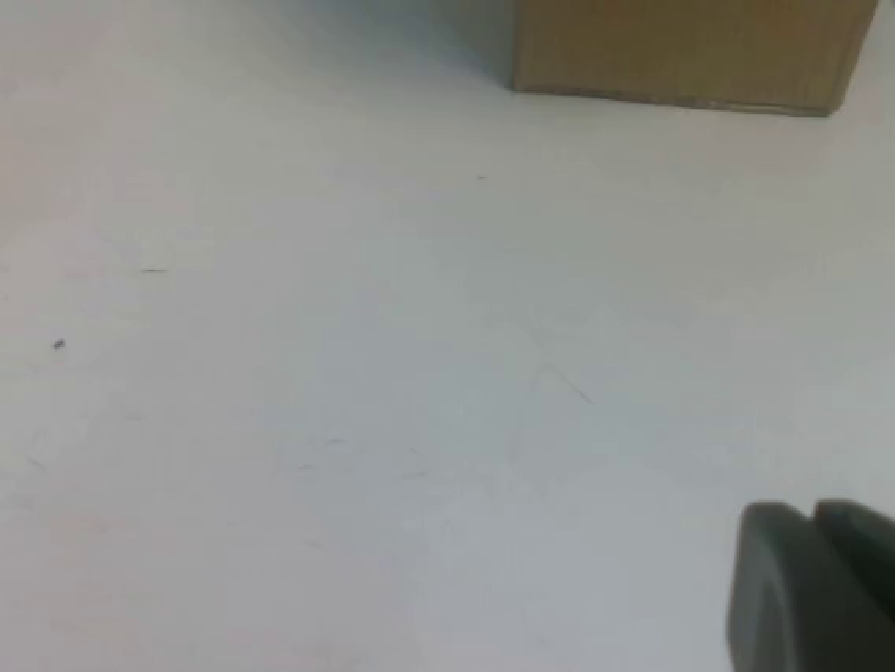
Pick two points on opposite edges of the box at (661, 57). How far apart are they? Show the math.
True size: about 15.0 cm
Edges: (516, 57), (856, 57)
Size in the image = 856 - 516 = 340 px
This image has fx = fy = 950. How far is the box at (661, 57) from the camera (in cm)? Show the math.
Distance from the camera = focal length * true size / size in the image = 950 * 15.0 / 340 = 41.9 cm
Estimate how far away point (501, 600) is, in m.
0.249
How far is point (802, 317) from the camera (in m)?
0.336
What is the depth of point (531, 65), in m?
0.444
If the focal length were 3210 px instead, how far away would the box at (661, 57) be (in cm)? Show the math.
Distance from the camera = focal length * true size / size in the image = 3210 * 15.0 / 340 = 141.6 cm
